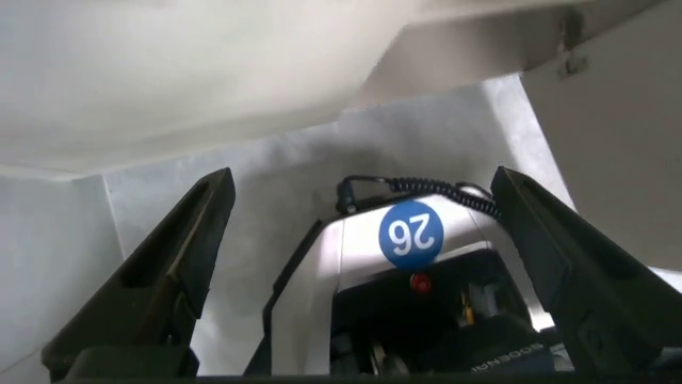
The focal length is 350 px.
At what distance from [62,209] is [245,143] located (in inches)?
12.39

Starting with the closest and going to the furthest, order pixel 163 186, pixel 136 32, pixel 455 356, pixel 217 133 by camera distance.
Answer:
pixel 136 32
pixel 455 356
pixel 217 133
pixel 163 186

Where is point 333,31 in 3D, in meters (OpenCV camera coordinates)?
(-0.005, -0.118, 0.247)

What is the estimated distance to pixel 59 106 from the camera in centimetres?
25.7

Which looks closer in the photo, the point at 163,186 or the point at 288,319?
the point at 288,319

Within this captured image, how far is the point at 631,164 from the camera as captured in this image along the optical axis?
559 millimetres

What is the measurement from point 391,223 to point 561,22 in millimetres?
472

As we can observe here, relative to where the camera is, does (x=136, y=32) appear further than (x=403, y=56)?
No

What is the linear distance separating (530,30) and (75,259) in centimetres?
84.1

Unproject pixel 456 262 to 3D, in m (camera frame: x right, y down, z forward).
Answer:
(0.174, 0.099, 0.521)

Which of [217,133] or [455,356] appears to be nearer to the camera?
[455,356]

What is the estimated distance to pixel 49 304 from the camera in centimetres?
45.3

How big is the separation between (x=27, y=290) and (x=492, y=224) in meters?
0.631

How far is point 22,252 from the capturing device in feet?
1.409

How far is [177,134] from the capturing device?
448 millimetres

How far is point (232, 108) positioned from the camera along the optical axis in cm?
38.5

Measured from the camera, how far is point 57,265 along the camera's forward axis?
483 millimetres

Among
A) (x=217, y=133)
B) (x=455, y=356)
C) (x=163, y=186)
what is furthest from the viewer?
(x=163, y=186)

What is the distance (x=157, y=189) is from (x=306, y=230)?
29.6cm

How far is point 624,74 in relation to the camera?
52.1cm

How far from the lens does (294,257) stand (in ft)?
1.641

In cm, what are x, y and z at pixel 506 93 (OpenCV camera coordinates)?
(38.9, -24.2, 81.0)

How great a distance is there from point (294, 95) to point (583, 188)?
592 mm
